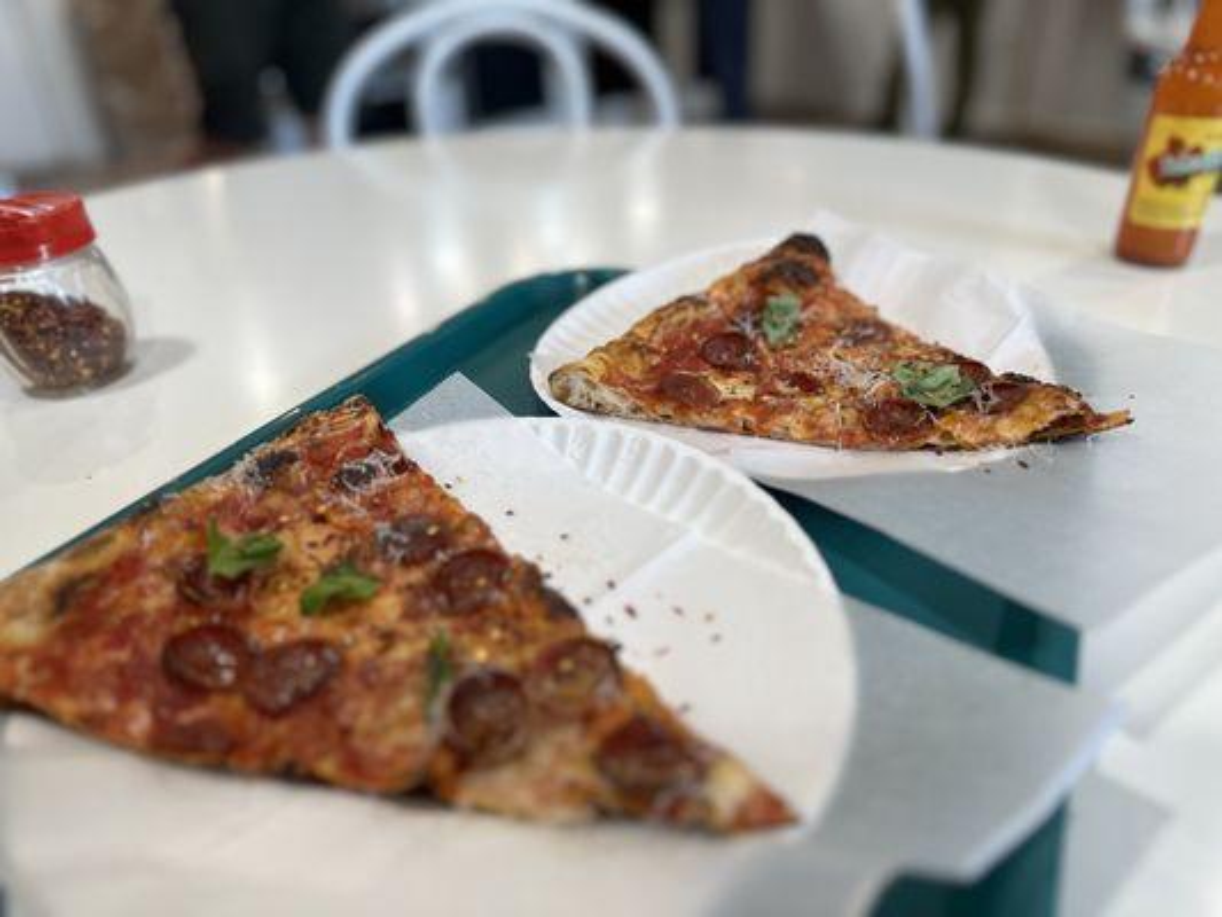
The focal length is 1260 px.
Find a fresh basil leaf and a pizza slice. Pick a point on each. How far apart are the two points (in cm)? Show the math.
Fresh basil leaf: pixel (934, 383), depth ≈ 51.5 cm
Pizza slice: pixel (815, 372), depth ≈ 55.3 cm
Gap across the image ≈ 4.3 cm
Depth gap = 55.3 - 51.5 = 3.8 cm
Total distance = √(gap across the image² + depth gap²) = √(4.3² + 3.8²) = 5.7 cm
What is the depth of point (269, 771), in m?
0.39
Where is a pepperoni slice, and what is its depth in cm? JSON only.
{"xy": [647, 757], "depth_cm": 37.3}
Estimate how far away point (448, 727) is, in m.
0.39
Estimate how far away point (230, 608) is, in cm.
43.1
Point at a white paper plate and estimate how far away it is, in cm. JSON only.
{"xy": [860, 271], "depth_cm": 62.6}
